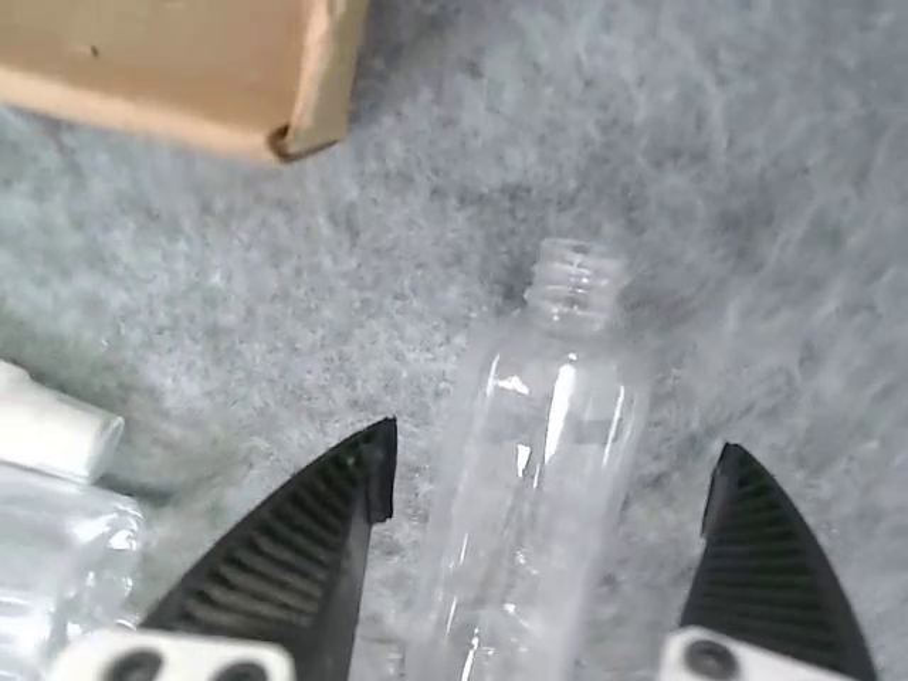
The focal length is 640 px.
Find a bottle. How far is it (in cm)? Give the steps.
Position in the image: (554, 390)
Edge pixels: (444, 448), (624, 492)
Apparent size = sqrt((624 - 444)^2 + (492 - 448)^2) = 185 px
Physical size: about 5.0 cm
Distance = focal length * physical size / apparent size = 640 * 5.0 / 185 = 17.3 cm
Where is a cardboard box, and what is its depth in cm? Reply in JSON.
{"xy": [234, 77], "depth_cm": 14.0}
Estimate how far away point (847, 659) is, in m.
0.075
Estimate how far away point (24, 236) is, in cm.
15.1
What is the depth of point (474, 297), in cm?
15.5
